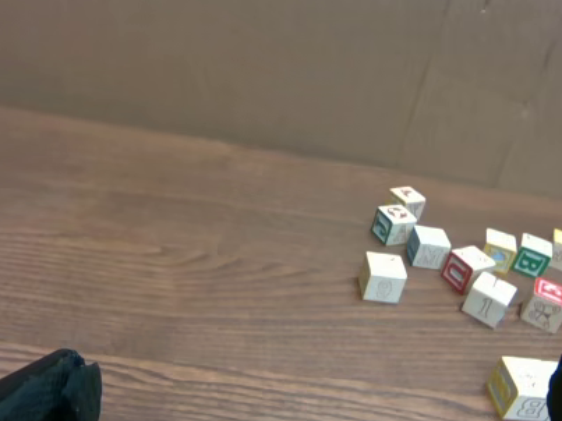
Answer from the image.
which is deeper the spot at [36, 165] or the spot at [165, 404]
Answer in a sentence.
Answer:
That's the spot at [36, 165].
What depth does the camera see the spot at [441, 335] at? Answer in a sentence.
Answer:
Its depth is about 34.7 cm.
What is the depth separation between the spot at [204, 370] and the spot at [85, 98], the farther of the two? Answer in a sentence.
Answer:
It's 32.0 cm deeper.
Estimate the camera's range to the spot at [11, 198]. Answer in a sentence.
Answer:
It's 42.5 cm away.
distance from the spot at [165, 404] to the spot at [204, 370]? Tell me briefly.
Answer:
Close to 3.3 cm.
What's the distance from my viewpoint to the spot at [488, 244]? Answer in a sentence.
Answer:
The camera is 42.6 cm from the spot at [488, 244].
How far is the spot at [441, 335] located from the spot at [85, 98]? Tell me briefly.
Answer:
Best guess: 52.4 cm.
Report the point-to-point distance between the spot at [11, 198] and the spot at [488, 244]. Answer in a sentence.
Answer:
It's about 44.8 cm.
